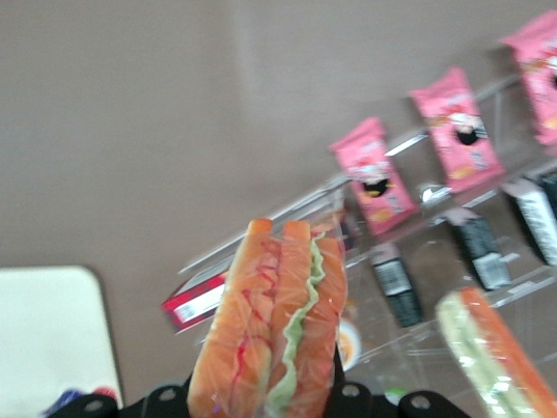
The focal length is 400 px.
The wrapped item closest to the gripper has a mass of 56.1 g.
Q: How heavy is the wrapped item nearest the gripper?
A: Its mass is 56.1 g.
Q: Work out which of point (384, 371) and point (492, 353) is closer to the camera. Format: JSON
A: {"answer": "point (492, 353)"}
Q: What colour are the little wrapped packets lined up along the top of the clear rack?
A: Pink
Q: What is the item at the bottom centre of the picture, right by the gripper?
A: A wrapped sandwich
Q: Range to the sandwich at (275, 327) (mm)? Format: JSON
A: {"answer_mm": 139}
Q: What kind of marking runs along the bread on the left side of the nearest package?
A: Thin red squiggly lines
